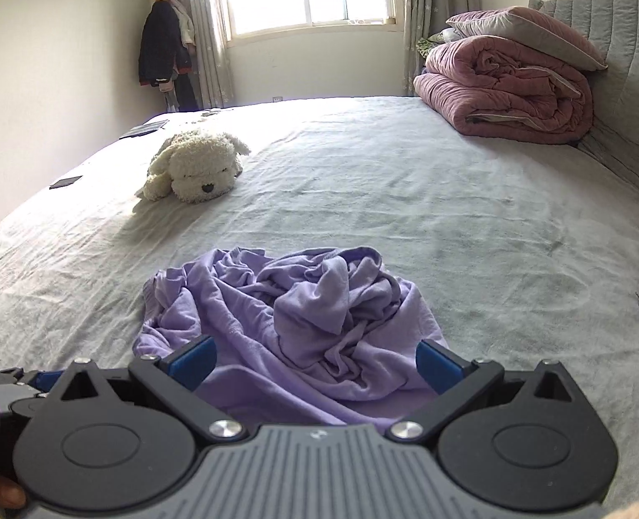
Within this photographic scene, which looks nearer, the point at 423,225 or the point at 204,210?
the point at 423,225

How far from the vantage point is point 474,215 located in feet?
1.299

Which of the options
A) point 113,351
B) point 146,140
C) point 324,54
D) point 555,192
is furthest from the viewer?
point 324,54

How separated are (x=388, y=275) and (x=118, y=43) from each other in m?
2.654

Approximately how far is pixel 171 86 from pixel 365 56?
5.129 feet

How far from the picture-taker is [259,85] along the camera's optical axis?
223.9 cm

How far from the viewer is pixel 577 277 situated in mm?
280

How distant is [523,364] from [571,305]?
0.116 meters

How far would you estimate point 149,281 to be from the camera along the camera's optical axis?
0.304m

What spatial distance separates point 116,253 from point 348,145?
1.767 ft

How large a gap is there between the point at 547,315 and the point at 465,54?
0.779 metres

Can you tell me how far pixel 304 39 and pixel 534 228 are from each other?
2368 mm

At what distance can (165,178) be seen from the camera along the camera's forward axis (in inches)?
21.12

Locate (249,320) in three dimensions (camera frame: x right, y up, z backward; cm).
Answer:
(-6.0, -5.2, -25.9)

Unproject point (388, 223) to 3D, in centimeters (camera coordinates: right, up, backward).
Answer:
(9.1, 4.8, -40.1)

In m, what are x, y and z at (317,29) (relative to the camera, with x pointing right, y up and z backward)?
(-0.012, 1.781, -1.921)

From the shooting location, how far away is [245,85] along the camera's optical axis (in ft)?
7.384

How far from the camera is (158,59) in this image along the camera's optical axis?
1.794m

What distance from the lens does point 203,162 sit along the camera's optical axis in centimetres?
48.0

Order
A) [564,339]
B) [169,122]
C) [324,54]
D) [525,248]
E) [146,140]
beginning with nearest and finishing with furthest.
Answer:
[564,339] → [525,248] → [146,140] → [169,122] → [324,54]

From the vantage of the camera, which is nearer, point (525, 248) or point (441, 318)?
point (441, 318)

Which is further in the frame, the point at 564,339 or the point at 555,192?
the point at 555,192

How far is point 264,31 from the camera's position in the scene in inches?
78.52
